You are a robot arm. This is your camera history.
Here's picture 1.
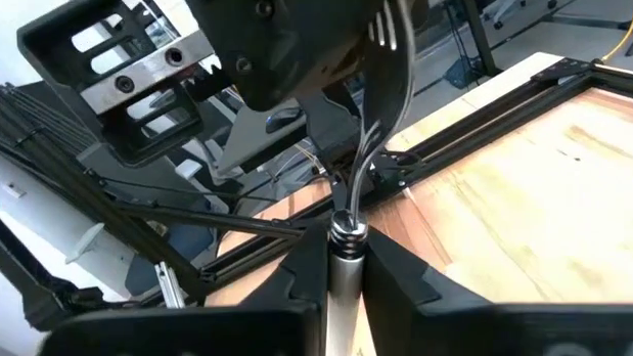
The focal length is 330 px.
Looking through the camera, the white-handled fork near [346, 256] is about 0.09 metres away.
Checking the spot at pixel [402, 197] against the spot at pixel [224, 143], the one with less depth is the spot at pixel [402, 197].
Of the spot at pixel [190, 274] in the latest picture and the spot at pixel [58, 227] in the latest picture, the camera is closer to the spot at pixel [190, 274] in the latest picture.
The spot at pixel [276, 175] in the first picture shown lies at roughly 2.78 metres from the camera.
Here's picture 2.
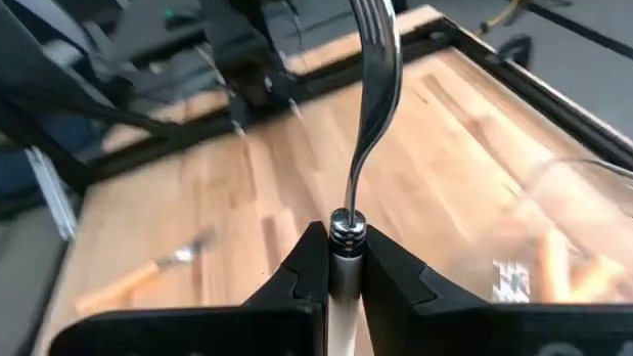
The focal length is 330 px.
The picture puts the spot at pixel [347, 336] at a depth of 0.10 metres.
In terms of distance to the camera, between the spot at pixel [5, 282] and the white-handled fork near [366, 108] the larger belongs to the spot at pixel [5, 282].
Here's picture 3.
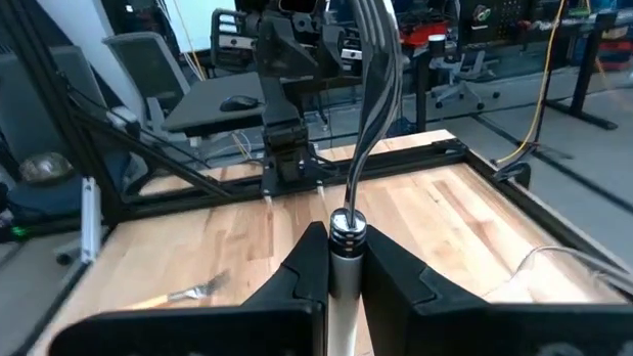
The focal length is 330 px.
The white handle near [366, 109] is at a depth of 0.09 metres.
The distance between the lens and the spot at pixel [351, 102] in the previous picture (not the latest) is 0.57 metres.
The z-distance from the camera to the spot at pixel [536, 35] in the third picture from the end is 2.47 metres.
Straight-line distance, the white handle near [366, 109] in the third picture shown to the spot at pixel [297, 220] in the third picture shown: 0.52 metres.
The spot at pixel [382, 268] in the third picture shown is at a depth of 0.07 metres.
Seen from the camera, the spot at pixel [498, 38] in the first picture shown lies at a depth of 2.71 metres.
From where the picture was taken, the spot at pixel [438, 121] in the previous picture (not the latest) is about 0.48 metres away.
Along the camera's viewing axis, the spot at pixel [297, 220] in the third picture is 0.60 metres out.
